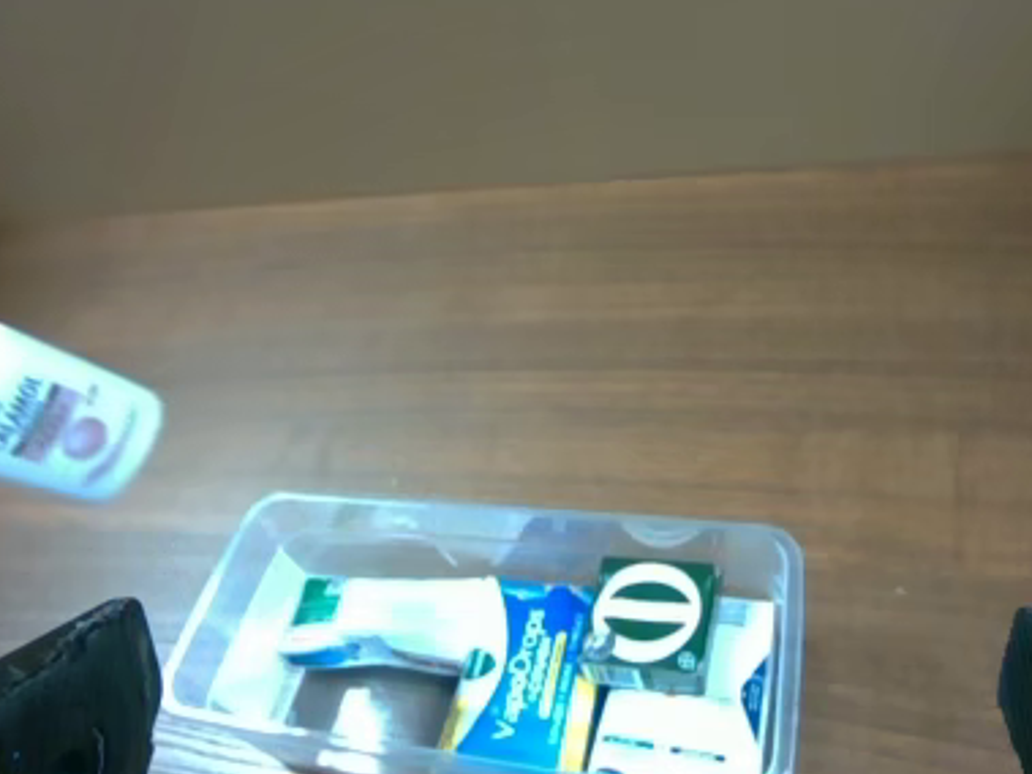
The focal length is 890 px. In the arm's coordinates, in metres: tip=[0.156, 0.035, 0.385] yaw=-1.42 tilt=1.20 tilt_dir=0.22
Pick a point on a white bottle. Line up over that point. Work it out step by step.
White bottle: at (25, 418)
Going straight down, the gripper lands: below the picture
Error right in the picture ≈ -0.265 m
Error up in the picture ≈ 0.177 m
Picture right, in the arm's axes = (cos(yaw), sin(yaw)) = (cos(-1.42), sin(-1.42)) = (0.150, -0.989)
Picture up, in the arm's axes = (-sin(yaw), cos(yaw)) = (0.989, 0.150)
Move = error right · picture right + error up · picture up = -0.265 · (0.150, -0.989) + 0.177 · (0.989, 0.150) = (0.135, 0.289) m
Target = tip + move = (0.156, 0.035) + (0.135, 0.289) = (0.291, 0.324) m
Distance to move = √(0.135² + 0.289²) = 0.319 m
Lined up before moving (within 0.02 m)? 0.319 ≥ 0.02, so no
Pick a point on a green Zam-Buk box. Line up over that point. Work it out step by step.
Green Zam-Buk box: at (649, 639)
Going straight down, the gripper lands: below the picture
Error right in the picture ≈ -0.038 m
Error up in the picture ≈ 0.150 m
Picture right, in the arm's axes = (cos(yaw), sin(yaw)) = (cos(-1.42), sin(-1.42)) = (0.150, -0.989)
Picture up, in the arm's axes = (-sin(yaw), cos(yaw)) = (0.989, 0.150)
Move = error right · picture right + error up · picture up = -0.038 · (0.150, -0.989) + 0.150 · (0.989, 0.150) = (0.143, 0.060) m
Target = tip + move = (0.156, 0.035) + (0.143, 0.060) = (0.299, 0.095) m
Distance to move = √(0.143² + 0.060²) = 0.155 m
Lined up before moving (within 0.02 m)? 0.155 ≥ 0.02, so no
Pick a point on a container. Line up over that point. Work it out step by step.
Container: at (358, 745)
Going straight down, the gripper lands: below the picture
Error right in the picture ≈ -0.198 m
Error up in the picture ≈ 0.119 m
Picture right, in the arm's axes = (cos(yaw), sin(yaw)) = (cos(-1.42), sin(-1.42)) = (0.150, -0.989)
Picture up, in the arm's axes = (-sin(yaw), cos(yaw)) = (0.989, 0.150)
Move = error right · picture right + error up · picture up = -0.198 · (0.150, -0.989) + 0.119 · (0.989, 0.150) = (0.088, 0.214) m
Target = tip + move = (0.156, 0.035) + (0.088, 0.214) = (0.244, 0.249) m
Distance to move = √(0.088² + 0.214²) = 0.231 m
Lined up before moving (within 0.02 m)? 0.231 ≥ 0.02, so no
